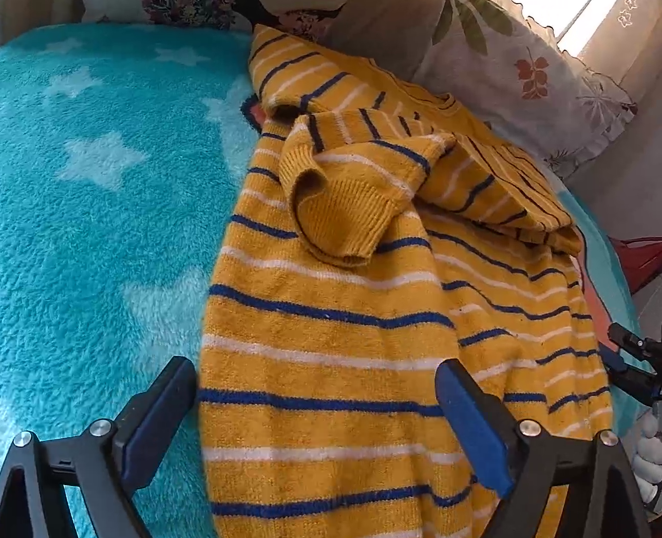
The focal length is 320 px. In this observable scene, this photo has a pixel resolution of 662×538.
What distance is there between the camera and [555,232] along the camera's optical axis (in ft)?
0.85

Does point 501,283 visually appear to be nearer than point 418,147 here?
No

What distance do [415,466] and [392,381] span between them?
4.0cm

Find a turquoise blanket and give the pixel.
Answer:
(37, 236)

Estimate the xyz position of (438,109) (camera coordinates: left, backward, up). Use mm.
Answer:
(-140, -353, 204)

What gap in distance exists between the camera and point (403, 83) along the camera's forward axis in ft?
1.19

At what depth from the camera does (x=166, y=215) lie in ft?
0.45

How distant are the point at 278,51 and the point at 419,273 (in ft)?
0.77

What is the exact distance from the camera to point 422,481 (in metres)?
0.11

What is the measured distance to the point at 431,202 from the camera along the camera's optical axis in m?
0.20

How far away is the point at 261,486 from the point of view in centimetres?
8.3

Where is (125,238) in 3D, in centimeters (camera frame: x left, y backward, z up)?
(9.3, -12.1, 1.4)

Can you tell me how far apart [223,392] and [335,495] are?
0.180 ft

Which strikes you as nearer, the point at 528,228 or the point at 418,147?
the point at 418,147

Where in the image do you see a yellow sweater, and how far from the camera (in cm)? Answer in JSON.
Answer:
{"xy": [345, 338], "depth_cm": 13.2}

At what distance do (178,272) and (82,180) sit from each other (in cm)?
8.2

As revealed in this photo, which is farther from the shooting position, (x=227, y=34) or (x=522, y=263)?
(x=227, y=34)

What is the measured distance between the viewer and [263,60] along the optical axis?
219 mm

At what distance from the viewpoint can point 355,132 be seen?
0.19 metres
